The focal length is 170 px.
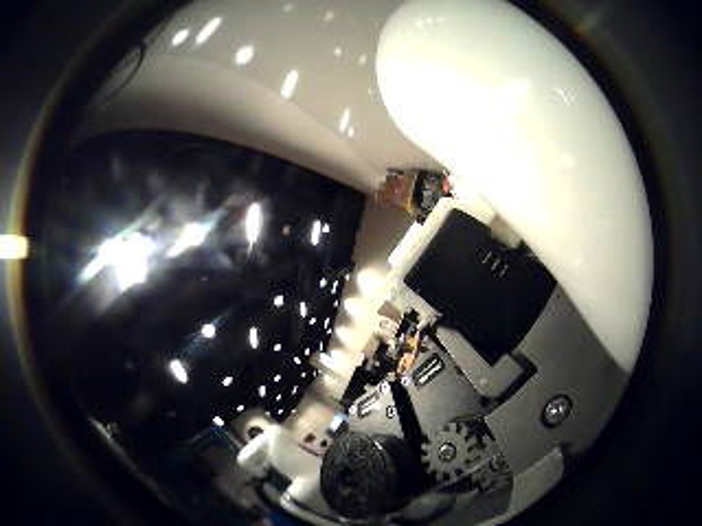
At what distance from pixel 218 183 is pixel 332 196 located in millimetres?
3223

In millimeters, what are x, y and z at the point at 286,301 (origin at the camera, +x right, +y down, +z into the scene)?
(-1796, 1177, 4512)

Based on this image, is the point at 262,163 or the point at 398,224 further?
the point at 398,224

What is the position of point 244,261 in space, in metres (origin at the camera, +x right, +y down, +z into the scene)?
(-2.180, 0.032, 3.117)

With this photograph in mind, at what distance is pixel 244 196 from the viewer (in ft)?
8.867

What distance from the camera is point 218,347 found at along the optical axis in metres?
2.878

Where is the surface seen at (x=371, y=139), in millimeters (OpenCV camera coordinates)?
(219, -1168, 1365)

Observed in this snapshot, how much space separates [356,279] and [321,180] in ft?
12.887

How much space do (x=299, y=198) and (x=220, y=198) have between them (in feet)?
6.209

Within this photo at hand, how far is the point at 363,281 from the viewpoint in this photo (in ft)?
21.186

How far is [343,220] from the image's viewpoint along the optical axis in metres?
5.655

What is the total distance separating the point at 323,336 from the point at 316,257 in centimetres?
376.0

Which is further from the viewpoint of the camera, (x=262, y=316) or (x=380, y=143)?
(x=262, y=316)

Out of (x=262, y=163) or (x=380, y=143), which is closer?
(x=380, y=143)

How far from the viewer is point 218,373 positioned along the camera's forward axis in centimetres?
289.1

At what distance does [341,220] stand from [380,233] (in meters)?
1.603

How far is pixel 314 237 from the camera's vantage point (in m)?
4.460

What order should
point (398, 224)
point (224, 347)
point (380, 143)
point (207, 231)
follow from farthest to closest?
point (398, 224) → point (224, 347) → point (207, 231) → point (380, 143)

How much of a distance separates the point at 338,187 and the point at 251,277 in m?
3.627

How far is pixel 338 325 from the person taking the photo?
687.3cm

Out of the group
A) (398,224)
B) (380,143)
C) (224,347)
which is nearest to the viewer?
(380,143)

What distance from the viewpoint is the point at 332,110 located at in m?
0.986

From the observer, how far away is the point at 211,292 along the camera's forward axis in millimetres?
2622
